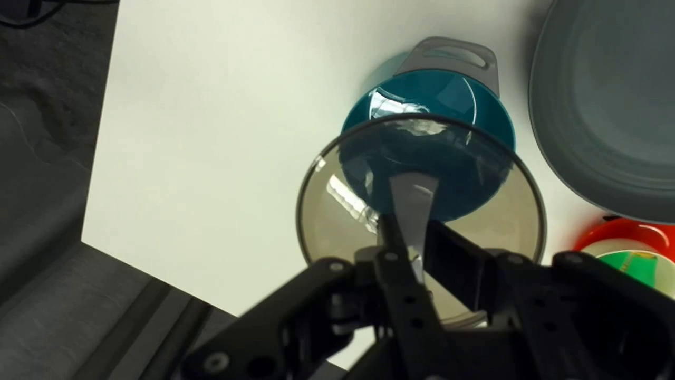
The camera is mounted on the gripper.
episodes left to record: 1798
Prompt: Give an estimate of the distance between the lid at (324, 224) and the point at (511, 293).
Response: 4.2 inches or so.

Prompt: In this picture, how far from the camera is the blue pot at (443, 89)?
Response: It's roughly 9.0 inches from the lens.

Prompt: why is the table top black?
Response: the table top isn't black, it's white.

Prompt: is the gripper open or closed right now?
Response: it's closed around the handle of the glass lid.

Prompt: what is distance of the lid at (324, 224) to the camera
Response: Around 7.6 inches.

Prompt: How far from the camera would you say the point at (509, 25) is?
Response: Maybe 11.2 inches.

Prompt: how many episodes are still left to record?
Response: there are 1798 episodes left to record.

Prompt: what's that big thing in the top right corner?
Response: it's a round grey dish that looks like a pan or a plate.

